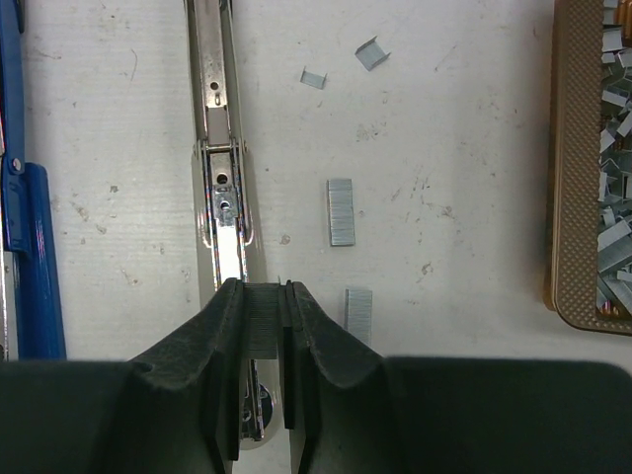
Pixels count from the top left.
* **sensor-to-pixel <386, 227> distance:** 0.24m
* **depth to the grey stapler at <214, 118>:** 0.20m
* **camera depth of the blue stapler at <35, 257>:** 0.20m
* **range the brown tray at <560, 197> to the grey stapler at <214, 118>:** 0.16m
* **the short staple strip at <264, 317> distance to camera:** 0.14m
